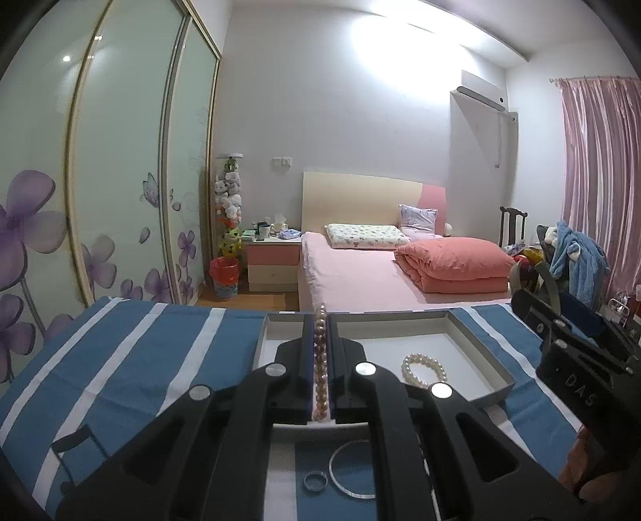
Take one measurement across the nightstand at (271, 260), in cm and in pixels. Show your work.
Physical size: about 46.5 cm
Opposite edges: (271, 292), (272, 237)
Apparent size = sqrt((272 - 271)^2 + (292 - 237)^2) = 55 px
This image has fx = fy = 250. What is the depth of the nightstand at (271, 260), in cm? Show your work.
Depth = focal length * physical size / apparent size = 250 * 46.5 / 55 = 211.4 cm
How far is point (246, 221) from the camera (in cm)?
220.0
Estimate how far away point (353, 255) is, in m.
1.727
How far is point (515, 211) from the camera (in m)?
1.981
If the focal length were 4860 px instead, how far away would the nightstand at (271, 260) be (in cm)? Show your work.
Depth = focal length * physical size / apparent size = 4860 * 46.5 / 55 = 4108.9 cm
